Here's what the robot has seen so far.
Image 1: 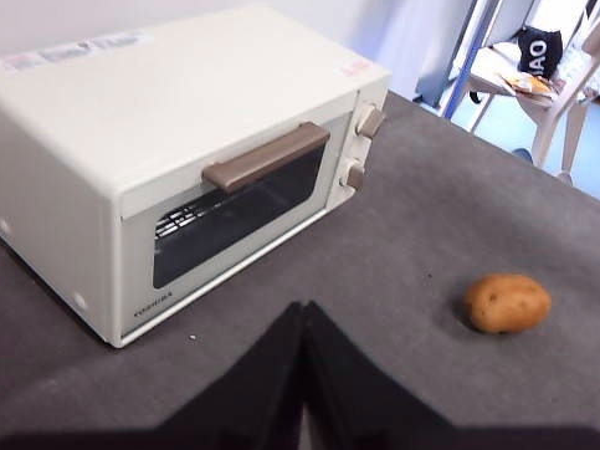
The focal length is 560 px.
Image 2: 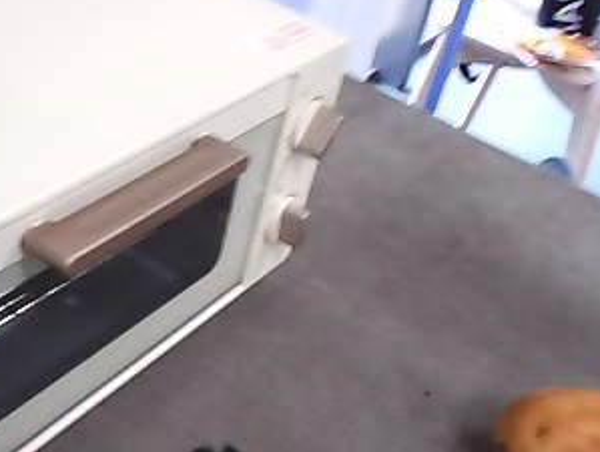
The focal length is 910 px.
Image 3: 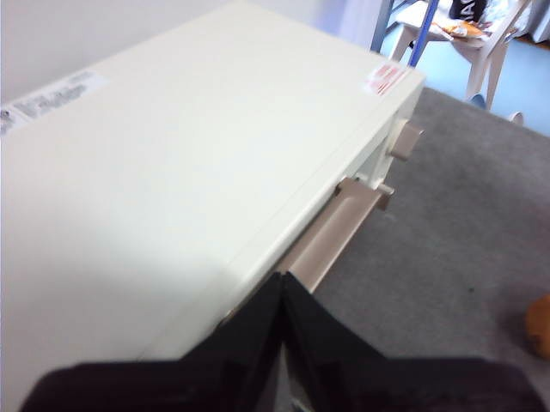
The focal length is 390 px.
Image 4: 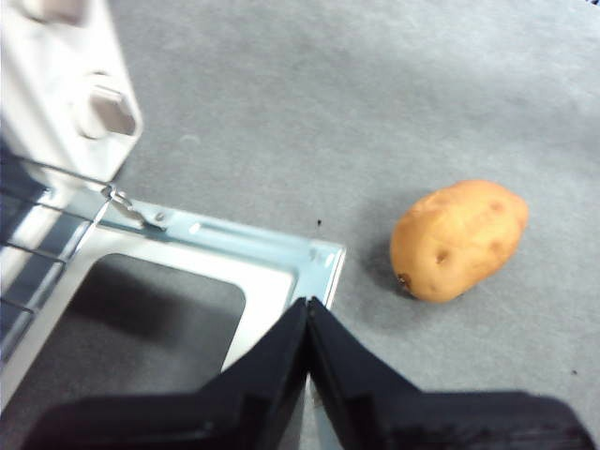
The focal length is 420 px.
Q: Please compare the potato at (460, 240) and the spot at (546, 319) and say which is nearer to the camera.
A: potato at (460, 240)
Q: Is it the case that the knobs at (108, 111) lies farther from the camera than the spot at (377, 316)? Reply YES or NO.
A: NO
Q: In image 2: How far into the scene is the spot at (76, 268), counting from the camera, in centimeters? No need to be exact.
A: 37
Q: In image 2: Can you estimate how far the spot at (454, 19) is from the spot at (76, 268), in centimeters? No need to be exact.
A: 105
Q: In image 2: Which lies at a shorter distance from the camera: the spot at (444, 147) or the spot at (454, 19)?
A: spot at (444, 147)
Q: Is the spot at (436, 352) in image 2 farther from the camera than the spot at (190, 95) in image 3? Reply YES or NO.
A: YES
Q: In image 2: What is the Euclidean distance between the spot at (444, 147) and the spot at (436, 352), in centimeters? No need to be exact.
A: 30
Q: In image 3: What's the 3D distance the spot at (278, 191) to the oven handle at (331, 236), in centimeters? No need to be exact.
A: 4
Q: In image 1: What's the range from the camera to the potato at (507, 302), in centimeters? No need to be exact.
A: 59
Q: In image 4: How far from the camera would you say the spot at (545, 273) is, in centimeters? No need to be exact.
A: 30
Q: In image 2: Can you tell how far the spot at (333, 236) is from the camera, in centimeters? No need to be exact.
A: 76
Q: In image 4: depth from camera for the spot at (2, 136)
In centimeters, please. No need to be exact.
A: 21
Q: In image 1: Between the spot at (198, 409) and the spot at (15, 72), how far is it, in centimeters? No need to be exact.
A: 47
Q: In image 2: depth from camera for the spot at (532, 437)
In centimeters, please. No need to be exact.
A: 56
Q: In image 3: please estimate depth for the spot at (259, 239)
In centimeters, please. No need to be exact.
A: 20
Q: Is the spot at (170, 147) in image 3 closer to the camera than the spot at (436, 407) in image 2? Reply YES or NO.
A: YES
